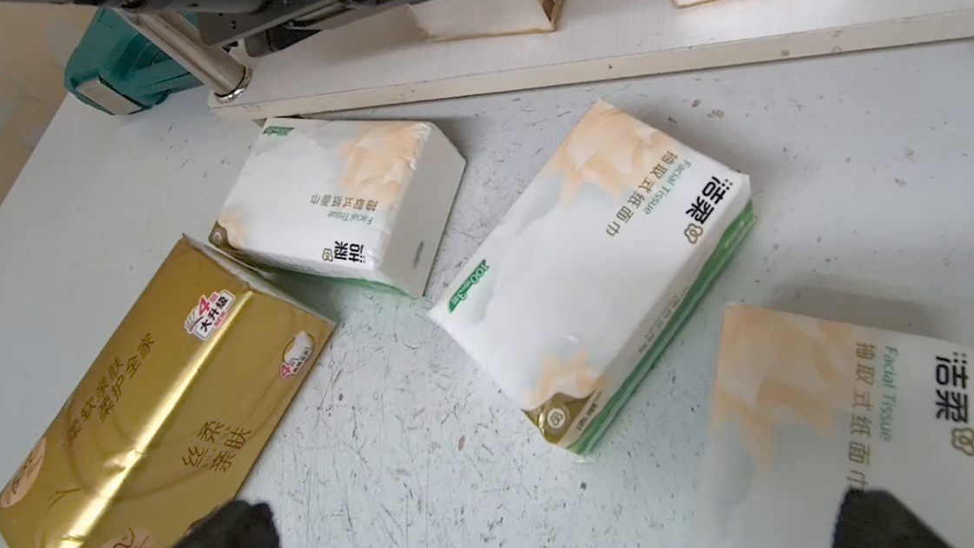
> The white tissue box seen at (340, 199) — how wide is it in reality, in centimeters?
8.9 cm.
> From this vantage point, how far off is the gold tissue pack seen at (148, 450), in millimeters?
289 mm.
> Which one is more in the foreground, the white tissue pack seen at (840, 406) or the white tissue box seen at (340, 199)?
The white tissue pack.
